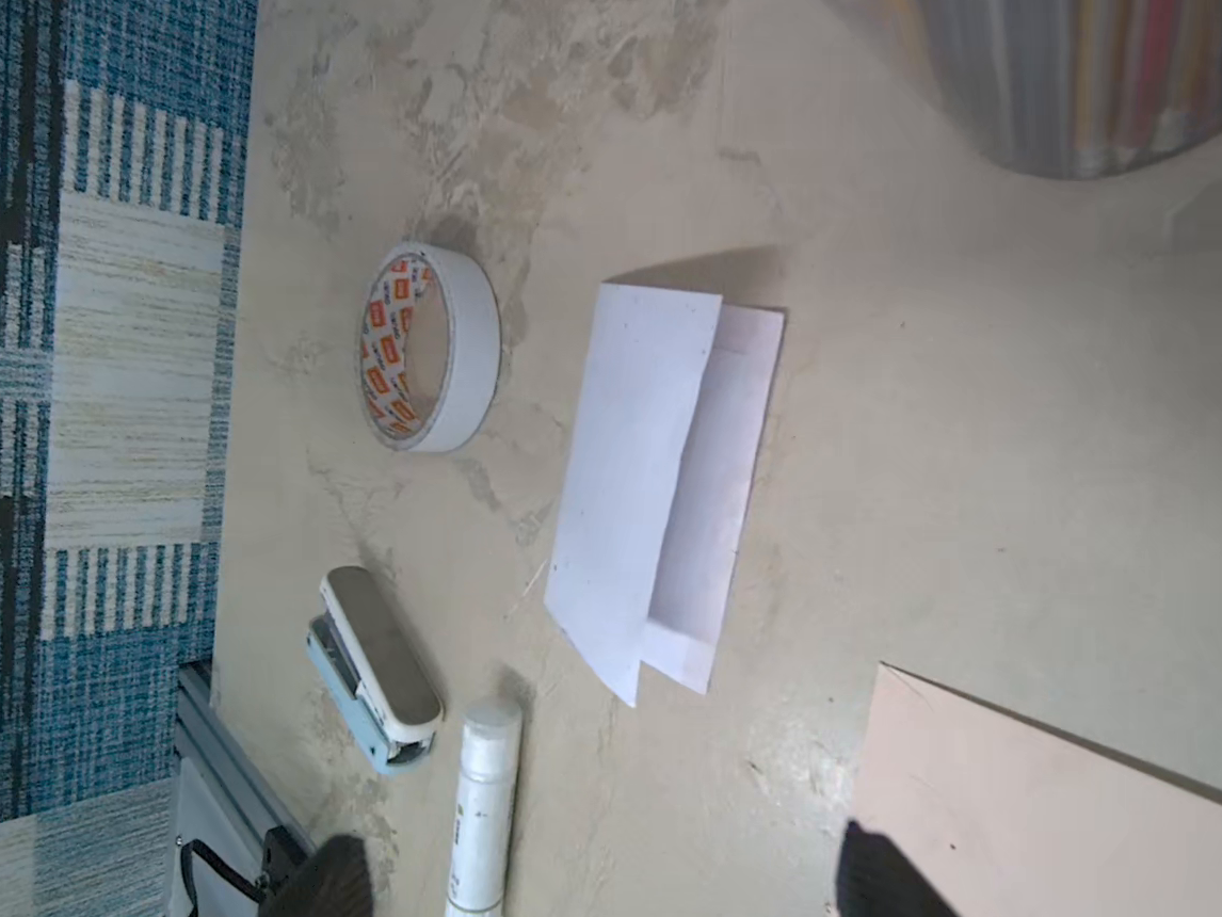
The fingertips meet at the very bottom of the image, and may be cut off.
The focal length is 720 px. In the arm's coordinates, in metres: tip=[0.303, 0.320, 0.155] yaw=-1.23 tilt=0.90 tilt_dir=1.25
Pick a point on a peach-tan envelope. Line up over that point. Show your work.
Peach-tan envelope: pixel (1090, 862)
Spot straight below the gripper: (960, 686)
Gap right in the image ≈ 0.029 m
Gap up in the image ≈ -0.035 m
Image right, in the arm's axes = (cos(yaw), sin(yaw)) = (cos(-1.23), sin(-1.23)) = (0.334, -0.942)
Image up, in the arm's axes = (-sin(yaw), cos(yaw)) = (0.942, 0.334)
Move = gap right × image right + gap up × image up = 0.029 × (0.334, -0.942) + (-0.035) × (0.942, 0.334) = (-0.023, -0.039) m
Goal = tip + move = (0.303, 0.320) + (-0.023, -0.039) = (0.280, 0.281) m
Distance to move = √((-0.023)² + (-0.039)²) = 0.045 m
Lined up to begin with (within 0.02 m)? 0.045 ≥ 0.02, so no
